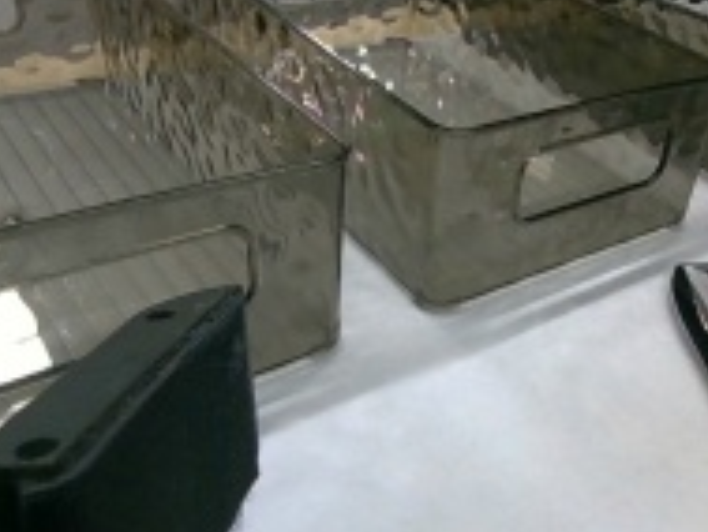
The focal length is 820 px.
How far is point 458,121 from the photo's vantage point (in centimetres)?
44.2

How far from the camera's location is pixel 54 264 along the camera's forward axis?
220 millimetres

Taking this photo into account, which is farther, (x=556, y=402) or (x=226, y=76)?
(x=226, y=76)

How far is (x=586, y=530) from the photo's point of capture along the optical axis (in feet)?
0.743

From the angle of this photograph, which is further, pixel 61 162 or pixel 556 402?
pixel 61 162

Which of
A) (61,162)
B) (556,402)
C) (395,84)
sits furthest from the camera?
(395,84)

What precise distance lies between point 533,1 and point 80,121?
236mm

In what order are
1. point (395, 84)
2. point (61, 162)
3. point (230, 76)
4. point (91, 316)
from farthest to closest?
point (395, 84), point (61, 162), point (230, 76), point (91, 316)

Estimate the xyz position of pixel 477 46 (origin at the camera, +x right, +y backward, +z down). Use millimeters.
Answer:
(74, -478, -130)

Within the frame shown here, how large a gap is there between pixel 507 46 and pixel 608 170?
0.103m

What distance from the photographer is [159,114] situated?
40.2 cm

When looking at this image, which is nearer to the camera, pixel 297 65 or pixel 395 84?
pixel 297 65

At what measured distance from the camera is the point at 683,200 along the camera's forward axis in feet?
1.162

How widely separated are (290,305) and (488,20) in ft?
0.871

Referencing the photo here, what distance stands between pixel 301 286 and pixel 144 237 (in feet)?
0.185

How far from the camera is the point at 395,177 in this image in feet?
0.978

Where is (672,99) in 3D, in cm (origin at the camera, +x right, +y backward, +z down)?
(12.8, -31.0, -6.7)

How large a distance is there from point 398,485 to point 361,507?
1.3 centimetres

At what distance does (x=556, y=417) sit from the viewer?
264 mm

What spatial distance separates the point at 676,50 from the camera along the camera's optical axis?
34.7cm

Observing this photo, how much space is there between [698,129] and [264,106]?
0.180 m

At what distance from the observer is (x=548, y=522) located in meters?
0.229

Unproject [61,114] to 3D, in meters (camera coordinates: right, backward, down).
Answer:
(-0.140, -0.435, -0.075)
